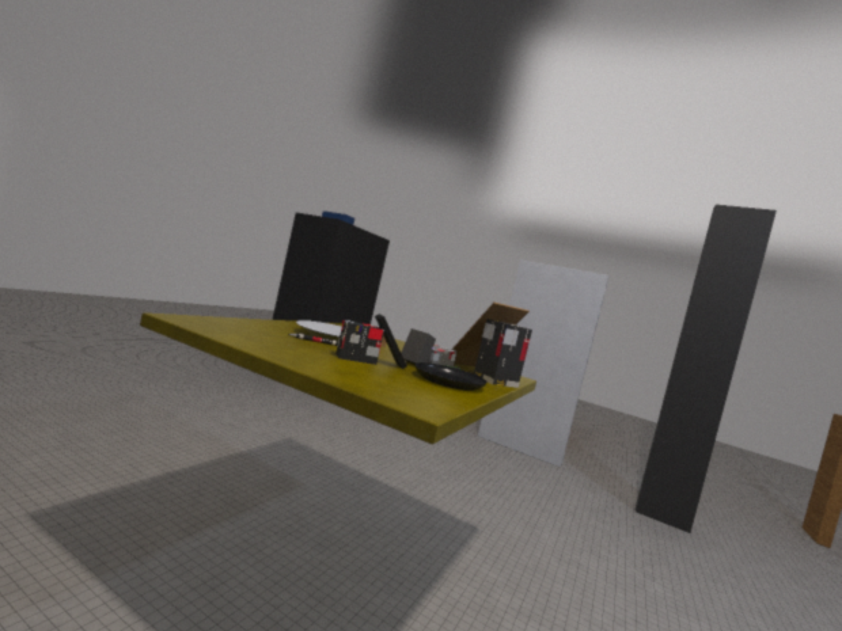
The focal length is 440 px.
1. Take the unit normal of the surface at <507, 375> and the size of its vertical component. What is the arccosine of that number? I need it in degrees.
90 degrees.
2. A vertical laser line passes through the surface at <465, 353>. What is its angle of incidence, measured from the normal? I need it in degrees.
50 degrees.
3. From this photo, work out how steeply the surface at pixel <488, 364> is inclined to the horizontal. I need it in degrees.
90 degrees.
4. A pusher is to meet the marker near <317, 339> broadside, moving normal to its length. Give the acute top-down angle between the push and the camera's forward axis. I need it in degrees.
14 degrees.
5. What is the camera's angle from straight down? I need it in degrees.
87 degrees.
